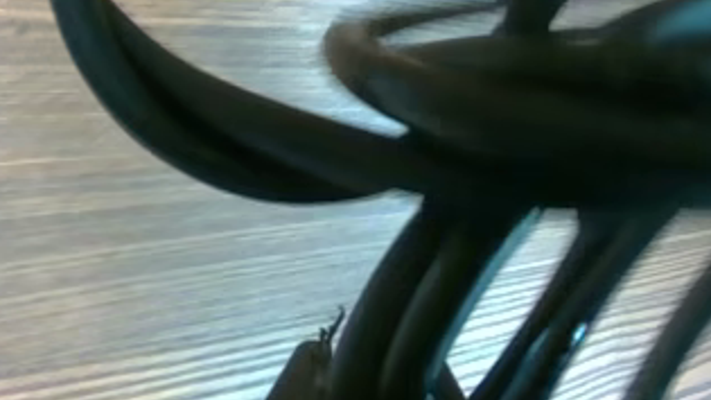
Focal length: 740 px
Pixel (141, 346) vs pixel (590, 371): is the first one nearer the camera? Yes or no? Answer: yes
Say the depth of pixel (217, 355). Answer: 300 mm
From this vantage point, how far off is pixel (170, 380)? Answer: 291 mm
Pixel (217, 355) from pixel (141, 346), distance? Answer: 33 mm
